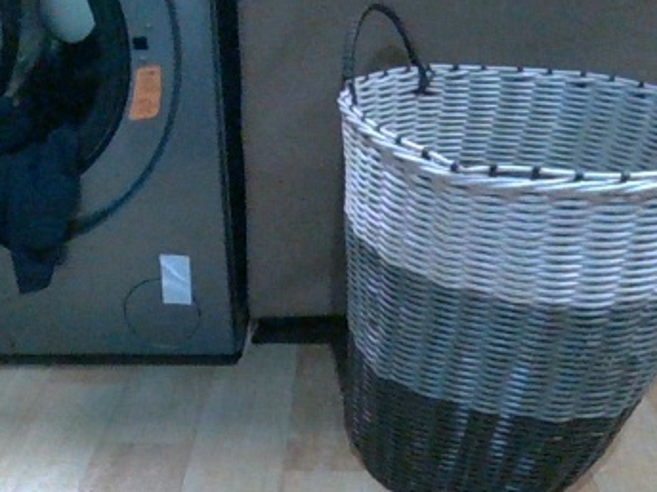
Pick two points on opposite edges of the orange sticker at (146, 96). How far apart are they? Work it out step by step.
True size ~ 6.1 cm
Endpoints: (146, 67), (146, 119)
Size in pixels = 119 - 67 = 52 px
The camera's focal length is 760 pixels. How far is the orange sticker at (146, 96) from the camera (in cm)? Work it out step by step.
Depth = focal length * true size / size in pixels = 760 * 6.1 / 52 = 89.2 cm
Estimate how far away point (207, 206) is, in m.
1.002
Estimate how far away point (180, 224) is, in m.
1.012
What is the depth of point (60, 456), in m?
0.987
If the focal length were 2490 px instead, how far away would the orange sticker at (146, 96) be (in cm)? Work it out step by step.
Depth = focal length * true size / size in pixels = 2490 * 6.1 / 52 = 292.1 cm
